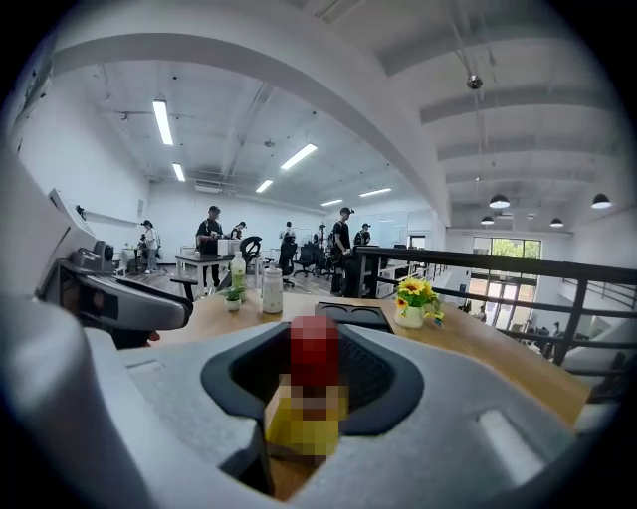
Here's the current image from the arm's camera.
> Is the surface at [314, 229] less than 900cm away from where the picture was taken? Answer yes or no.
Yes.
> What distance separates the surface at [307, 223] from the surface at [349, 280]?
About 4876mm, straight-line.
